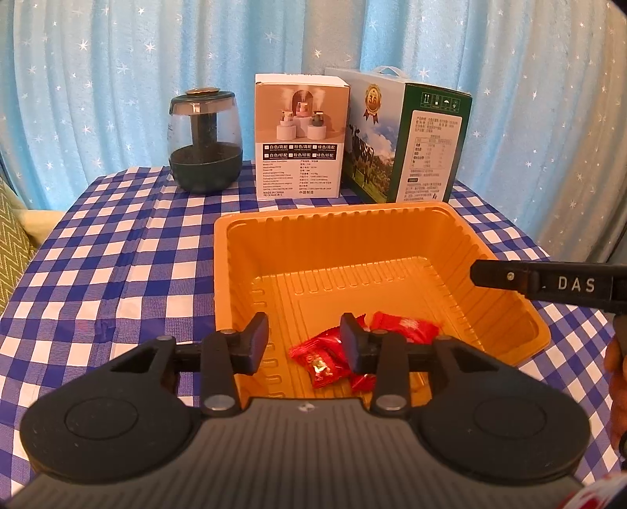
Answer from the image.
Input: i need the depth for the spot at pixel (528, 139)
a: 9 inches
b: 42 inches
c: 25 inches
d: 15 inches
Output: c
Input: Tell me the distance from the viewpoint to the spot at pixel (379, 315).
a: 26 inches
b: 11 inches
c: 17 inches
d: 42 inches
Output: b
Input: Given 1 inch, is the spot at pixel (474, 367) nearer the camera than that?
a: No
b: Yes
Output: a
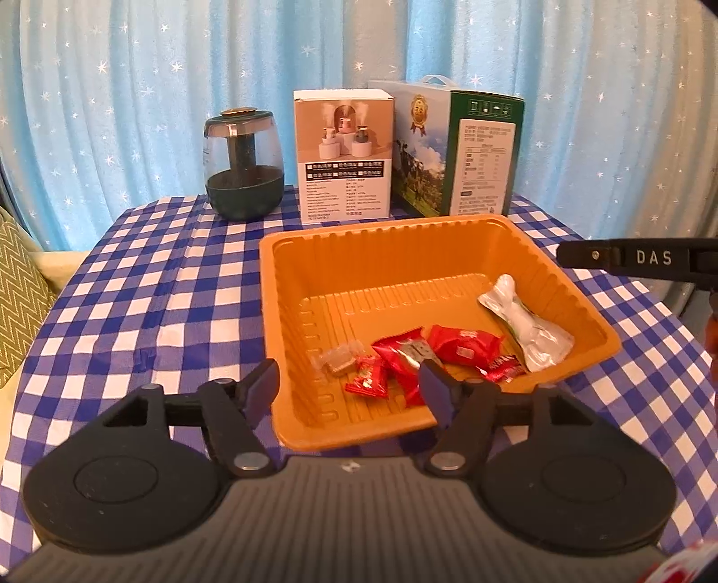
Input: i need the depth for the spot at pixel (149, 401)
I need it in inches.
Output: 3 inches
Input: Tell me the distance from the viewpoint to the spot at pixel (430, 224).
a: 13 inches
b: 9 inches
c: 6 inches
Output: a
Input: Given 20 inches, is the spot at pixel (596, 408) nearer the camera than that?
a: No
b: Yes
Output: b
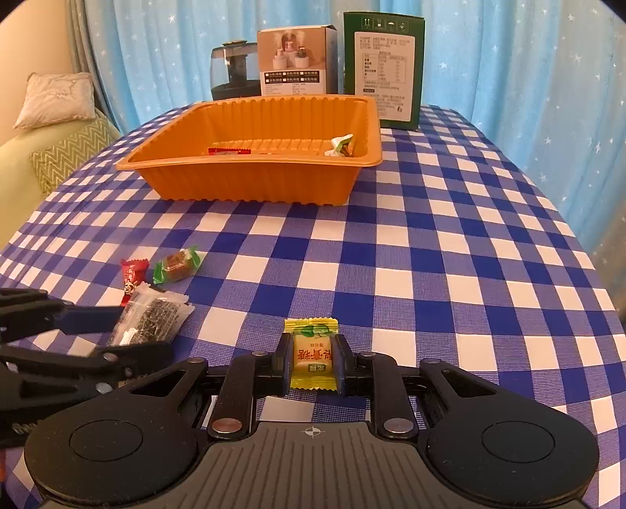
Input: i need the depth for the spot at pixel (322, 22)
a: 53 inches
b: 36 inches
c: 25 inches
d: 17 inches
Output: c
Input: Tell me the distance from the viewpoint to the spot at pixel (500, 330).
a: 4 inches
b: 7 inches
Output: b
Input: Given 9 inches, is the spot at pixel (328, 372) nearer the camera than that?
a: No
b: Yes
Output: b
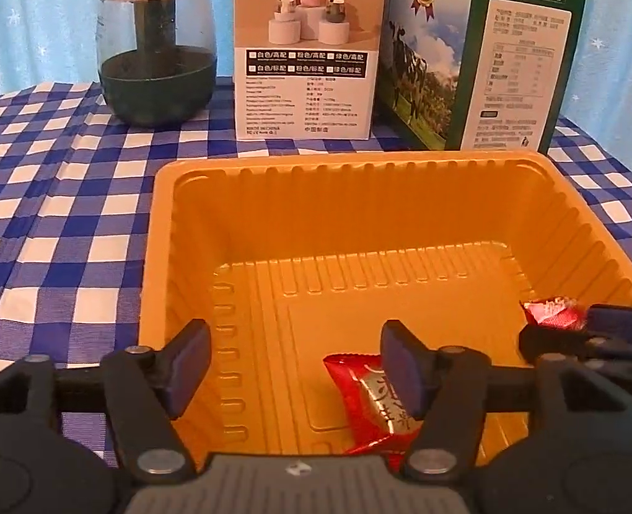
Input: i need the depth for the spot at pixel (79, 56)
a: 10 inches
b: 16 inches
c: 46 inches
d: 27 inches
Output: d
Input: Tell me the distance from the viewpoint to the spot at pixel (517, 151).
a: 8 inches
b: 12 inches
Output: b
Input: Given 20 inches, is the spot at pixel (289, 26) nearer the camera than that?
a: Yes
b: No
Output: a
